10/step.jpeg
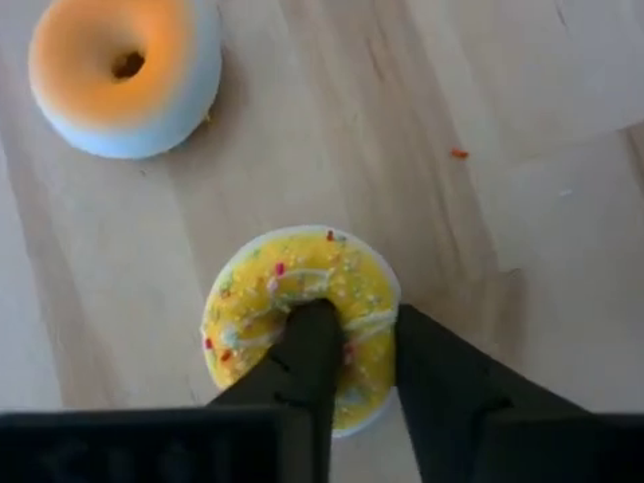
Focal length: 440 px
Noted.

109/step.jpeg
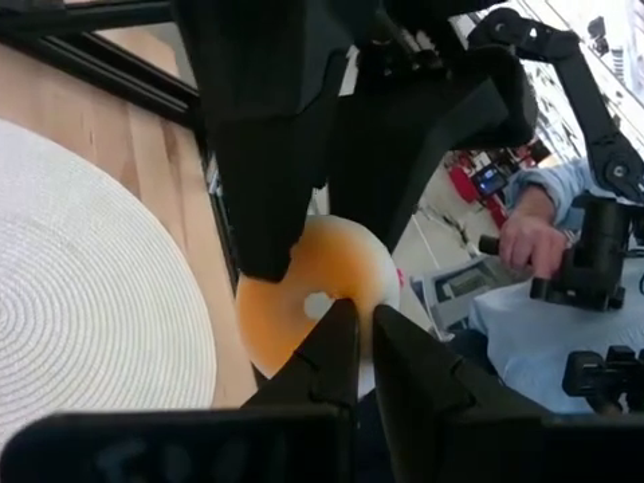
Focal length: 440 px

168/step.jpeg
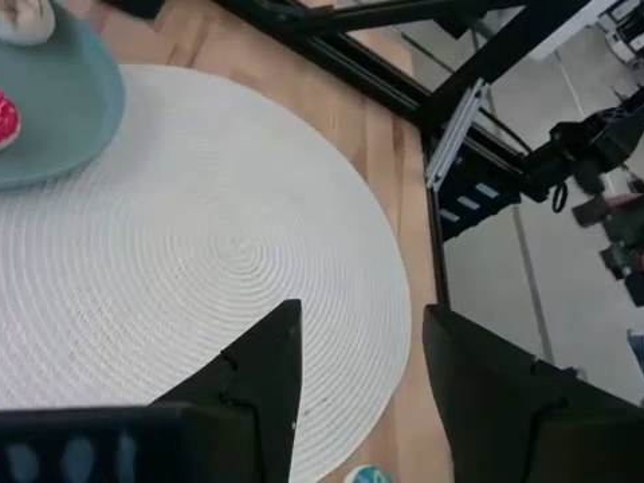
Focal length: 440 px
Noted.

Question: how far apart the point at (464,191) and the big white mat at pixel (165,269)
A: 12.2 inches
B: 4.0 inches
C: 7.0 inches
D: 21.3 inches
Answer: D

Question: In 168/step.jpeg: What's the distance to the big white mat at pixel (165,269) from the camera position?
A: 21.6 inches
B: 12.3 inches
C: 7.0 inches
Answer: B

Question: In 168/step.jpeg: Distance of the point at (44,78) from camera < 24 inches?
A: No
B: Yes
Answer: B

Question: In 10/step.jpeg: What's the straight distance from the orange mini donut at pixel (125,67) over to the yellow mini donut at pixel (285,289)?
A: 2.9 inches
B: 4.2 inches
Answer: A

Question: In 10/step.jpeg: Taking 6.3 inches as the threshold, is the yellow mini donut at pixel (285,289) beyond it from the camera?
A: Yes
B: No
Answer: B

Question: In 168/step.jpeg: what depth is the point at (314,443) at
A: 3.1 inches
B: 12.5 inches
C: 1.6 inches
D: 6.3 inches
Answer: B

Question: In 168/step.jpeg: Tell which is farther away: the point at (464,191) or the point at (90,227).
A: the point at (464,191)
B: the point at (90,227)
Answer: A

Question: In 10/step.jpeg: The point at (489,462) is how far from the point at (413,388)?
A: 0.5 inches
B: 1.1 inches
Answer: B

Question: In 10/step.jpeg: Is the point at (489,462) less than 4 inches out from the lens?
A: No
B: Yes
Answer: B

